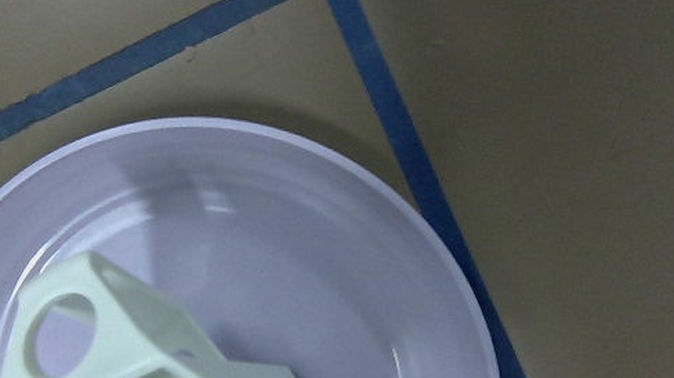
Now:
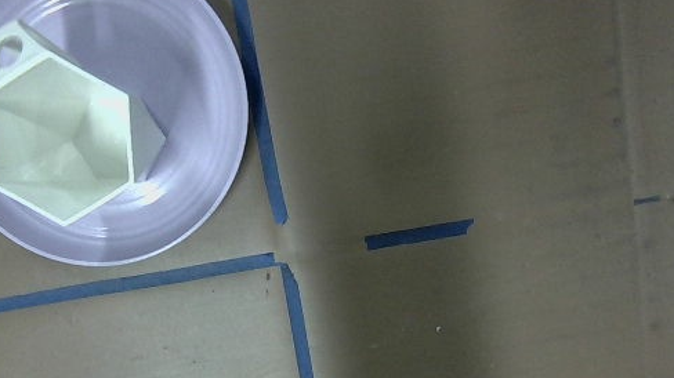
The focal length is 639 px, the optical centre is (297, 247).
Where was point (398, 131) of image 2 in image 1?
out of view
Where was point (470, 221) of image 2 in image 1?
out of view
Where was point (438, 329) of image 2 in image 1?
out of view
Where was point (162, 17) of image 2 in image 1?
[279, 211]
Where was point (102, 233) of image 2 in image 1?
out of view
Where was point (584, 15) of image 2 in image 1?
out of view
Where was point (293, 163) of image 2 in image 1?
out of view
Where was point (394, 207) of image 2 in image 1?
out of view
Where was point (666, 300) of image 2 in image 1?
out of view
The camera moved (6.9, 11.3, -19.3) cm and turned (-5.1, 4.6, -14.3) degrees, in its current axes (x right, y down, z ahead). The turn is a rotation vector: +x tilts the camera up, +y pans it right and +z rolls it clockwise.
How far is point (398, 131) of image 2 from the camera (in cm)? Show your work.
Match in image 1: out of view, so can't triangulate
Depth ≈ 42.7 cm
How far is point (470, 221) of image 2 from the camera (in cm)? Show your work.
Match in image 1: out of view, so can't triangulate
Depth ≈ 43.7 cm
